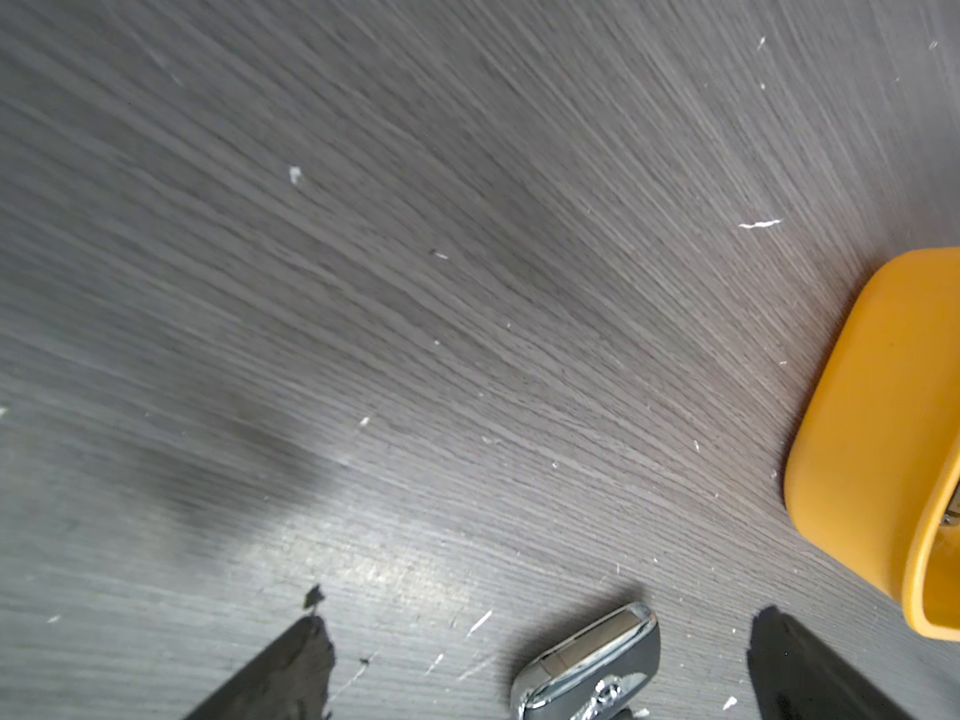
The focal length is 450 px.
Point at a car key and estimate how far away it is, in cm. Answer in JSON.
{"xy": [572, 689], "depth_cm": 16.1}
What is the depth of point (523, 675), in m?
0.16
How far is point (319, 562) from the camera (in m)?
0.12
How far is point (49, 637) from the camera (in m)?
0.10
